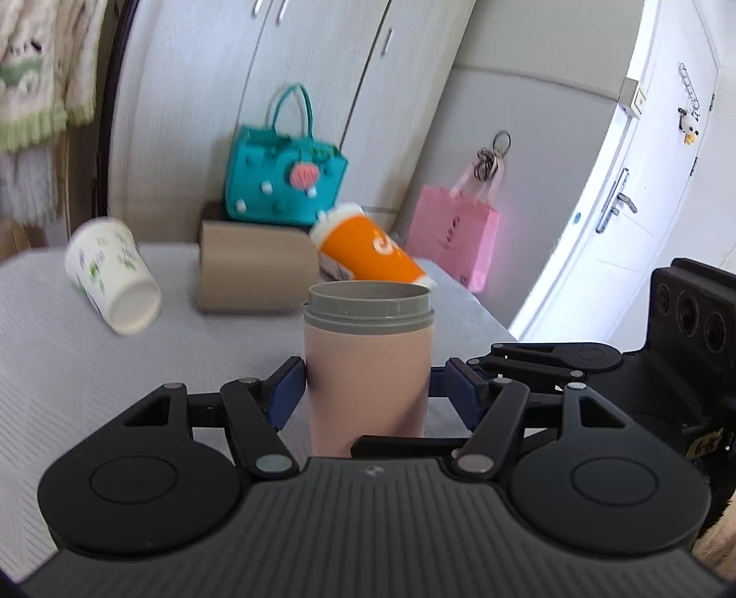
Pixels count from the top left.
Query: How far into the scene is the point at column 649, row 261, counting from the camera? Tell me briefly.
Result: I'd estimate 122.9 cm.
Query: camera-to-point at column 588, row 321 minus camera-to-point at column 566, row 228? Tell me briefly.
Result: The point at column 588, row 321 is farther by 42.8 cm.
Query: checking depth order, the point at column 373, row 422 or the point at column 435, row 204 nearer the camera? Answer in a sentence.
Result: It looks like the point at column 373, row 422 is nearer.
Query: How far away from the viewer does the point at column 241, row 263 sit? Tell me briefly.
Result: 25.9 cm or so.
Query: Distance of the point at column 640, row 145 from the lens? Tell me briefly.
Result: Depth: 74.0 cm.
